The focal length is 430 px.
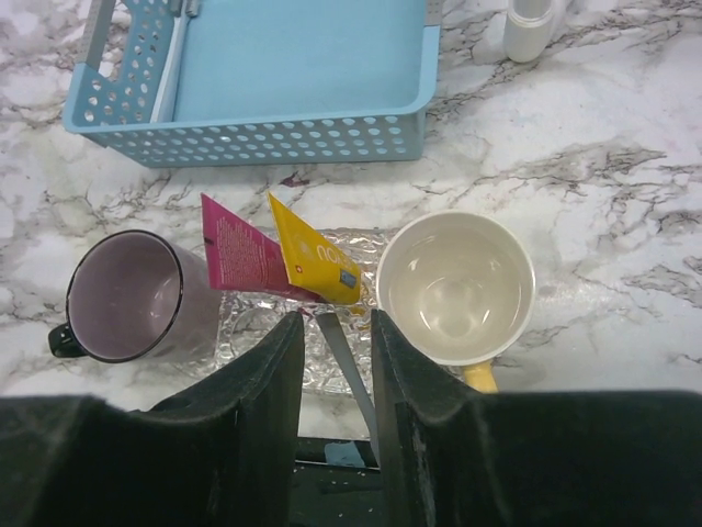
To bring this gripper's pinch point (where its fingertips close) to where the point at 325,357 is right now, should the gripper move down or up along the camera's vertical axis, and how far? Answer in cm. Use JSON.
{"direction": "down", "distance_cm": 5.0}

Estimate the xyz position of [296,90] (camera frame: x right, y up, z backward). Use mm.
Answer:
(-53, 162, -395)

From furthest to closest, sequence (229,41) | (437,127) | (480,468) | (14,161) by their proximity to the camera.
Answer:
(14,161)
(229,41)
(437,127)
(480,468)

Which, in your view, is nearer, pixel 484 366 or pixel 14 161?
pixel 484 366

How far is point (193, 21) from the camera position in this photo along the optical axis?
44.6 cm

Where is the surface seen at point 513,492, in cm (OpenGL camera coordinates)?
(1.1, -1.6, -2.9)

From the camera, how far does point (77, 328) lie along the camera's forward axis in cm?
28.5

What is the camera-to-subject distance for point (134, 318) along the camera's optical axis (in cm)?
33.9

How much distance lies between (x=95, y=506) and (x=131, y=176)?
443 mm

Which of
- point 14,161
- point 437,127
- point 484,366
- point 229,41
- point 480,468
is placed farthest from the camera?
point 14,161

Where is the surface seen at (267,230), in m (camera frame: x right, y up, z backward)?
(-0.075, 0.031, -0.370)

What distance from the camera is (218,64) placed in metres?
0.425

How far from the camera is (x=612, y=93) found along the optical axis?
13.02 inches

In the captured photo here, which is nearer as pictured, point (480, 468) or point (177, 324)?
point (480, 468)

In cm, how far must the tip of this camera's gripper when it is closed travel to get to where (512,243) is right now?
11.5

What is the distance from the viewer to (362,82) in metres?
0.381

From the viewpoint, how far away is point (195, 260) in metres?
0.301

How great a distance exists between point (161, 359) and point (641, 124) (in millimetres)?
388

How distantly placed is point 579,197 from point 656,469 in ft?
1.081

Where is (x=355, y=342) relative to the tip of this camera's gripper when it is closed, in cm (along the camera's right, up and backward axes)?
(0.7, -3.8, -17.8)

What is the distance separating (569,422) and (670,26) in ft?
1.406

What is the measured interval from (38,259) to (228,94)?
9.77 inches

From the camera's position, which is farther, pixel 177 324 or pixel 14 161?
pixel 14 161

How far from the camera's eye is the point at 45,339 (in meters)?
0.396

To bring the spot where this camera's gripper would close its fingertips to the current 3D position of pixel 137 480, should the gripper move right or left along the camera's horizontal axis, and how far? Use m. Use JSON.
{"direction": "left", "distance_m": 0.016}

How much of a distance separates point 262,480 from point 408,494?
0.033m

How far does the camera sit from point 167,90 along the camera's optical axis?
1.385 feet
